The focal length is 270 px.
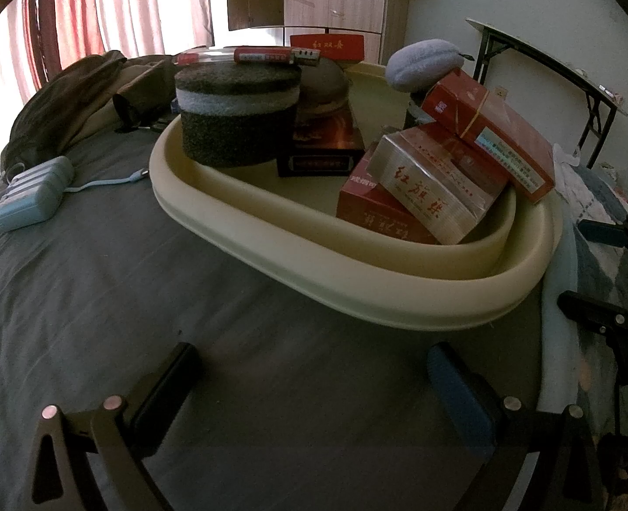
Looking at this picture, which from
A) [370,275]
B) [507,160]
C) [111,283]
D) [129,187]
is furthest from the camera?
[129,187]

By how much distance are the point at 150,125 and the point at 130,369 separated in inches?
10.54

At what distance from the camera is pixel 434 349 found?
0.104 m

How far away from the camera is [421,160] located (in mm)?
93

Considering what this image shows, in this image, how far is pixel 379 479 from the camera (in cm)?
7.5

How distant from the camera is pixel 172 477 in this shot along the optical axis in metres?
0.070

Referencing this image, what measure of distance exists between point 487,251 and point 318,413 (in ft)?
0.305

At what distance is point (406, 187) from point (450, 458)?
11.7 cm

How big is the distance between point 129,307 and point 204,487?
0.320 ft

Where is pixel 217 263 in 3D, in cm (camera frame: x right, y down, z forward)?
(-5.1, 0.4, 13.6)

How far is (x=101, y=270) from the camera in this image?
13.0 centimetres

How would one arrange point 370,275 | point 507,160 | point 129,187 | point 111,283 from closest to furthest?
1. point 370,275
2. point 507,160
3. point 111,283
4. point 129,187

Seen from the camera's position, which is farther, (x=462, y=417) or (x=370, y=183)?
(x=370, y=183)

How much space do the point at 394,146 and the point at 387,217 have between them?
0.102 ft

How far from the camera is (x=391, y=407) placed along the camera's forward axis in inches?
3.77

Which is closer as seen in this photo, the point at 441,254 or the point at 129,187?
the point at 441,254

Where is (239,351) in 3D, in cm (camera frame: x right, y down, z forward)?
(-3.3, 4.2, 10.9)

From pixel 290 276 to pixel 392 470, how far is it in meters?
0.087

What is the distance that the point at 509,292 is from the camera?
0.223 feet

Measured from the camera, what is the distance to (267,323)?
0.387 feet

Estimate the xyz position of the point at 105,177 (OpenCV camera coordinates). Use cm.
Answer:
(-19.8, -8.0, 19.2)

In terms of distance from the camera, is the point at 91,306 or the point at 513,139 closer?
the point at 513,139

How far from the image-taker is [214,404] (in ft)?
0.307
